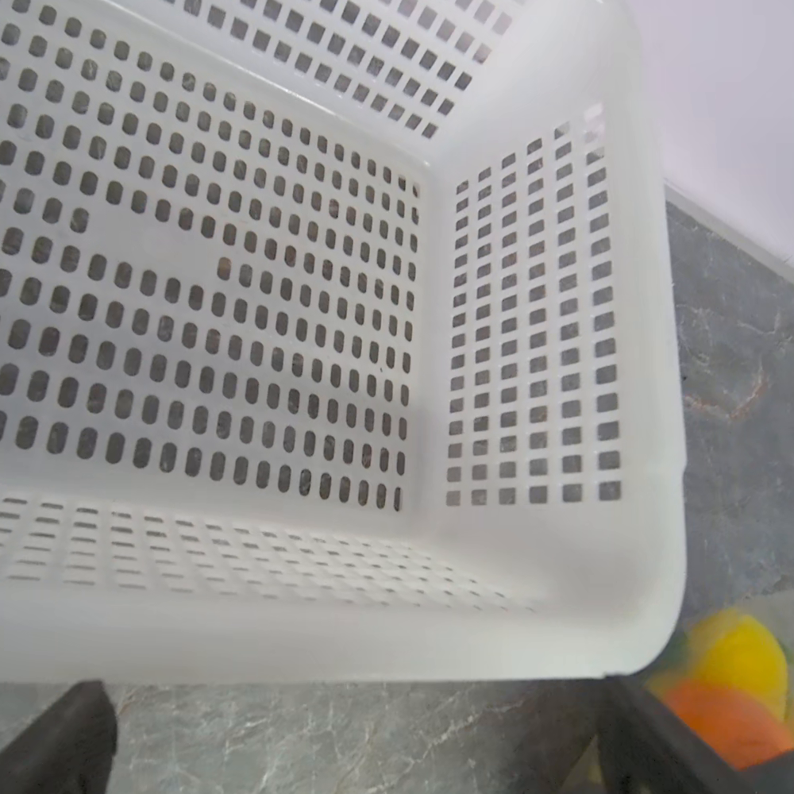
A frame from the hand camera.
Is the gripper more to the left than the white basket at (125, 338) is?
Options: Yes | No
No
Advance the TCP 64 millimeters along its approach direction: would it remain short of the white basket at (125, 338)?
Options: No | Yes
Yes
